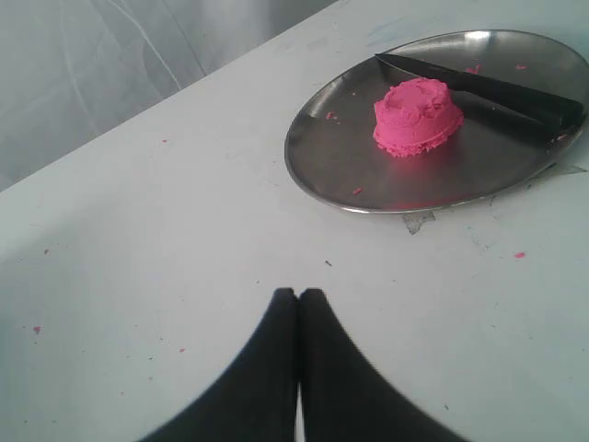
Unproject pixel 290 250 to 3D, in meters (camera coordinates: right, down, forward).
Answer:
(-0.002, 0.040, 0.362)

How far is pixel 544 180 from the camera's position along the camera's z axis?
0.320m

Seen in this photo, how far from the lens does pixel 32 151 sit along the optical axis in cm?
78.4

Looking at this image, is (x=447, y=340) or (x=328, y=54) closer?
(x=447, y=340)

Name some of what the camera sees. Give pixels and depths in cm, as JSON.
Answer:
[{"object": "pink dough", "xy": [418, 116], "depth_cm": 36.3}, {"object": "black knife", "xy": [488, 89], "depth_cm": 36.8}]

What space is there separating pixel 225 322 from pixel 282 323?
251mm

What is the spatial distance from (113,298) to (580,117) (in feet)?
1.305

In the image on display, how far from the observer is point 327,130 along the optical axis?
0.436 m

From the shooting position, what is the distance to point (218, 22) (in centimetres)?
78.8

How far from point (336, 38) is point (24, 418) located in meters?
0.564

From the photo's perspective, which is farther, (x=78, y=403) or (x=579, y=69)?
(x=579, y=69)

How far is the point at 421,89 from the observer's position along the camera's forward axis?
0.377m

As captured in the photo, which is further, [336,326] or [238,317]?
[238,317]

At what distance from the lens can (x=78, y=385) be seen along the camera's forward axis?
34.2 cm

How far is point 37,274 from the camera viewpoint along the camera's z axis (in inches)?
18.67

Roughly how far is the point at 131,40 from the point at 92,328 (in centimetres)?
53.3

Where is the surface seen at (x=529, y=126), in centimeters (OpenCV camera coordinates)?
(18.3, -5.7, 35.3)

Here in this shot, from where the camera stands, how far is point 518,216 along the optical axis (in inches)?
12.07
